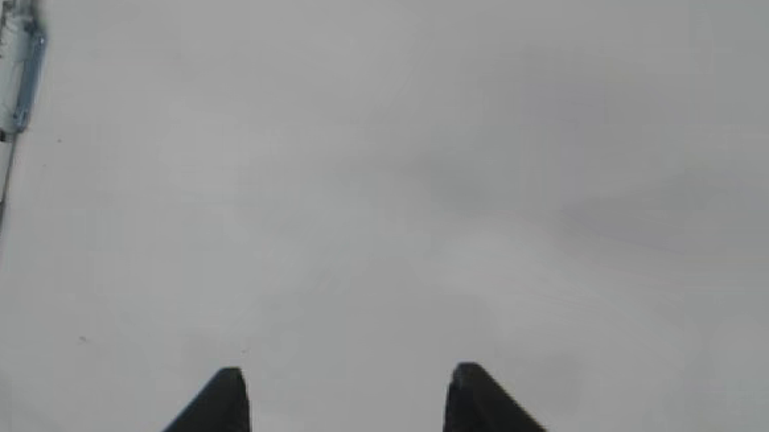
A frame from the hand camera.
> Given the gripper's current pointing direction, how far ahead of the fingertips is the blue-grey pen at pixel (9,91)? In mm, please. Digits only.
159
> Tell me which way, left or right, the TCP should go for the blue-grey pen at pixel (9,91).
left
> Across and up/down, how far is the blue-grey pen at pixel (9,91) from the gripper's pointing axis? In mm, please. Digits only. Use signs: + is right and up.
[-126, 24]
